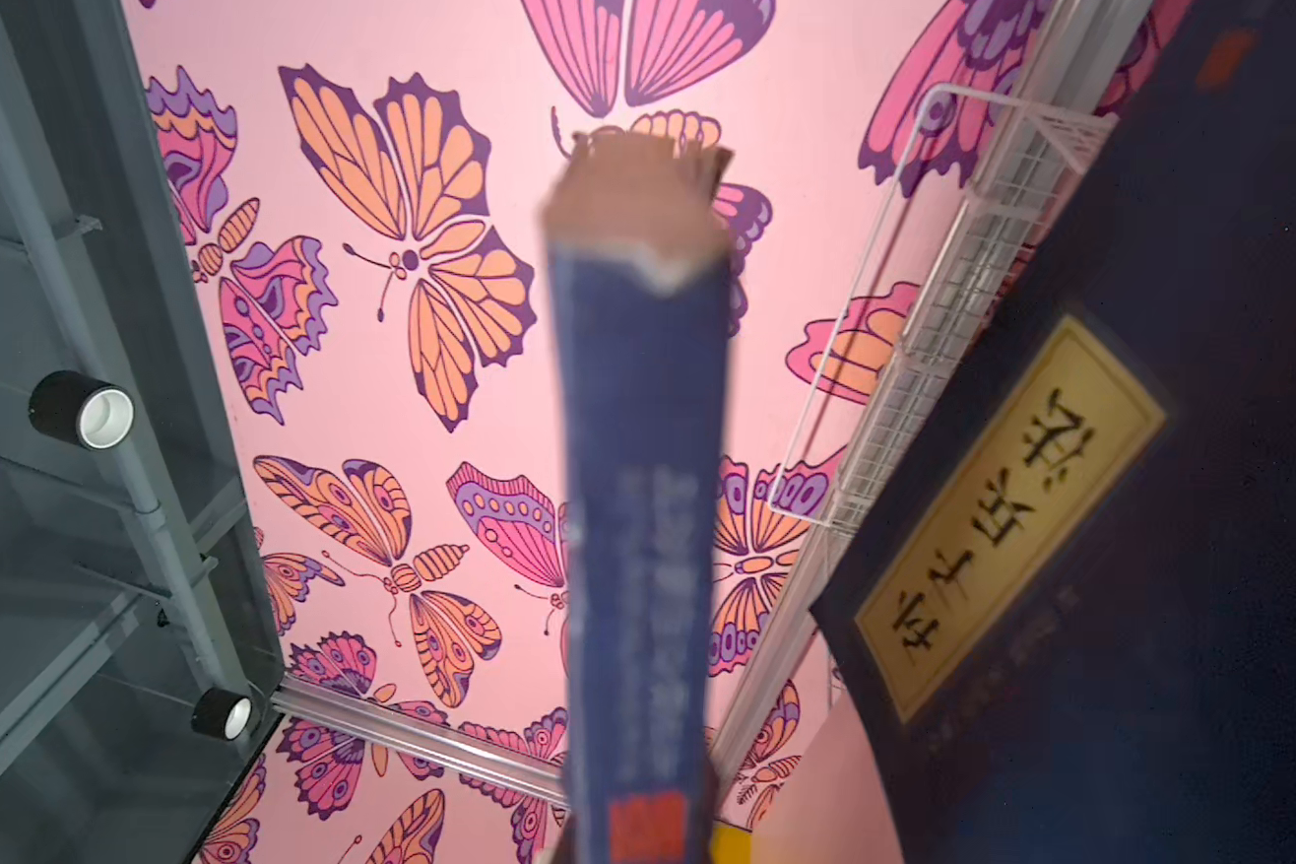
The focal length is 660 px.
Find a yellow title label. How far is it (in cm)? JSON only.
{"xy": [1078, 418], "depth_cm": 12.0}
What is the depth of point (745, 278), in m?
0.425
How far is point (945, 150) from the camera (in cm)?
35.7
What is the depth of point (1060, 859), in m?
0.112
